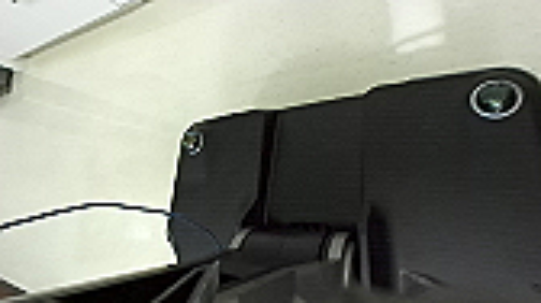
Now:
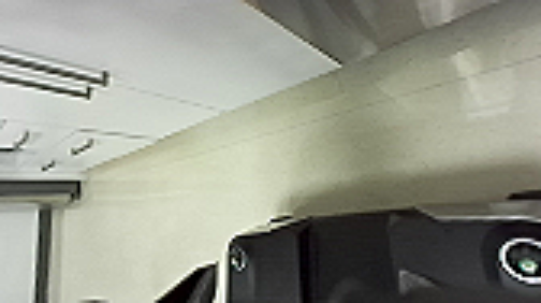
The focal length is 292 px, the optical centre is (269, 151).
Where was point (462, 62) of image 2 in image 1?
out of view
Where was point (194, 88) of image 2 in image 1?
out of view
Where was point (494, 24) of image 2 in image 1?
out of view
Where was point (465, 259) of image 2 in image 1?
[436, 110]
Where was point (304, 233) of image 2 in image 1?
[270, 120]
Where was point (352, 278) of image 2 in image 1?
[316, 155]
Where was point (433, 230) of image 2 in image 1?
[407, 88]
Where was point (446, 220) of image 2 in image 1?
[421, 78]
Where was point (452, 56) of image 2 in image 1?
out of view
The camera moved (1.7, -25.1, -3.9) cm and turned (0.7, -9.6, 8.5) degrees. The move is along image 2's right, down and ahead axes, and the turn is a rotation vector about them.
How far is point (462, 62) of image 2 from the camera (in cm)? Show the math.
In image 1: out of view, so can't triangulate
Depth ≈ 68.6 cm
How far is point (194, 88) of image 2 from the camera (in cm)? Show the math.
In image 1: out of view, so can't triangulate
Depth ≈ 84.0 cm
